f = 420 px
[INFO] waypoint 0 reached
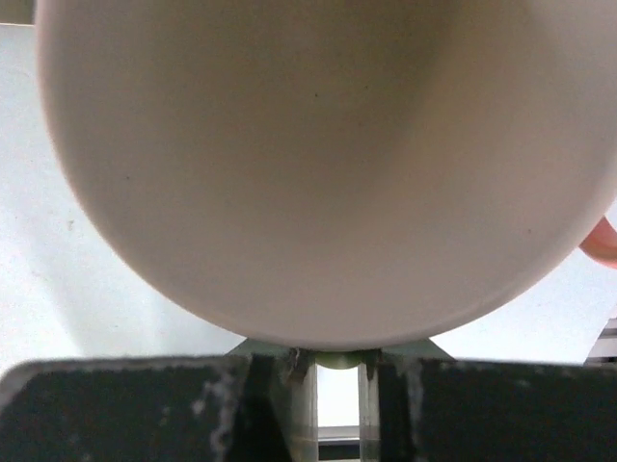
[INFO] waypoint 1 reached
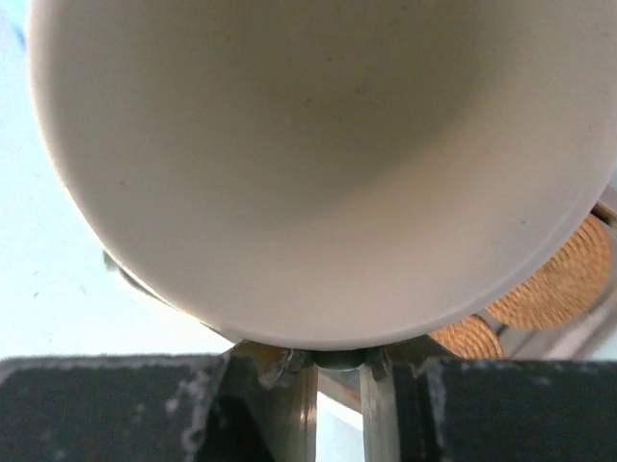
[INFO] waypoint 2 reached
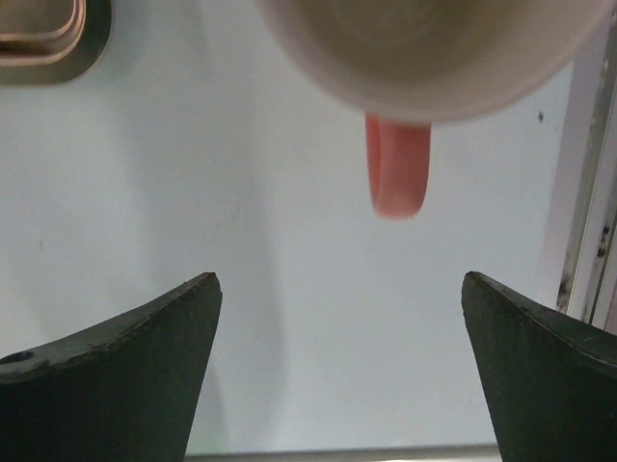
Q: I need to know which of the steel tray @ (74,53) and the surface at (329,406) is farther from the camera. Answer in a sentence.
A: That would be the surface at (329,406).
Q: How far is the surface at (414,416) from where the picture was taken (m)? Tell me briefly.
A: Somewhere near 0.277 metres.
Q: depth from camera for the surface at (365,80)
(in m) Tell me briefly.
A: About 0.098 metres from the camera.
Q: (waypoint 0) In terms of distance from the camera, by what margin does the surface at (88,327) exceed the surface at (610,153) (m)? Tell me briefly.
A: About 0.156 metres.
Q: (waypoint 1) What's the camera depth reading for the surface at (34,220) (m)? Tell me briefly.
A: 0.315 metres.
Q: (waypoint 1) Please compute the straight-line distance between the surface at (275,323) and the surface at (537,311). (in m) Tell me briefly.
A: About 0.279 metres, straight-line.
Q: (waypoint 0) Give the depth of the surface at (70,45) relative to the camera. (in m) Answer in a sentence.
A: I'd say 0.086 metres.
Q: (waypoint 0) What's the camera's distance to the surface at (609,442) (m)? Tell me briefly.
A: 0.029 metres or so.
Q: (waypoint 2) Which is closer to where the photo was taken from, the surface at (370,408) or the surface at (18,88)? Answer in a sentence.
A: The surface at (18,88) is closer.
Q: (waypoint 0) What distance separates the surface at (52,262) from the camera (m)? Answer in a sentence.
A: I'd say 0.201 metres.
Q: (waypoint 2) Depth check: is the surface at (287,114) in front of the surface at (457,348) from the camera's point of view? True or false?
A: True.
